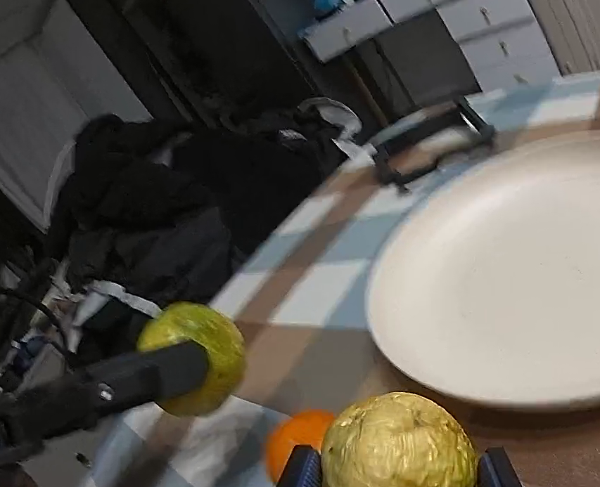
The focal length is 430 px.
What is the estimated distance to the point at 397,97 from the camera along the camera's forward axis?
2.29 metres

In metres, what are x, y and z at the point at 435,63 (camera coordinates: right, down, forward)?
(0.644, -0.996, 2.097)

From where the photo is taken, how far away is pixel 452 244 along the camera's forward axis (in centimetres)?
24.7

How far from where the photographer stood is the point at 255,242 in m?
0.74

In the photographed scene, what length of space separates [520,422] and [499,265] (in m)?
0.10

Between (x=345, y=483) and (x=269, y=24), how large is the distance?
2.15m

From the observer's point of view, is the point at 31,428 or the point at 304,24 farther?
the point at 304,24

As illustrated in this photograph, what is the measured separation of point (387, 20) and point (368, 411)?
6.077ft

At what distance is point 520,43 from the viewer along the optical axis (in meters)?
1.41

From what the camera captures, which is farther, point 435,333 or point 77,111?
point 77,111

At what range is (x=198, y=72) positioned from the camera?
8.671 feet

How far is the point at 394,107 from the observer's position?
2.32 metres

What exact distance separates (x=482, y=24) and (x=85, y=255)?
5.042 ft

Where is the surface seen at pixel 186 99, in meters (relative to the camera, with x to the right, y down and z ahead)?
(-0.774, -0.971, 2.683)

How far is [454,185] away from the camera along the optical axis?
264 millimetres

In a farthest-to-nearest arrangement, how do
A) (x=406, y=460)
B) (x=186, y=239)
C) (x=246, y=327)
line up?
(x=186, y=239) → (x=246, y=327) → (x=406, y=460)

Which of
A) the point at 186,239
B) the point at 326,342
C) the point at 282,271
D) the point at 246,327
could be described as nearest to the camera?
the point at 326,342

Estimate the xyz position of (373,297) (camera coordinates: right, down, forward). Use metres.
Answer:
(0.037, 0.027, 0.214)

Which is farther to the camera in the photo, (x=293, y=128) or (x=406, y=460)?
(x=293, y=128)

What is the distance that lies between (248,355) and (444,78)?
220.6 centimetres

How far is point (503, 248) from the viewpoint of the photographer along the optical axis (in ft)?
0.72

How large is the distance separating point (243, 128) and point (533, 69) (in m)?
1.18

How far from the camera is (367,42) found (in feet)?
7.11
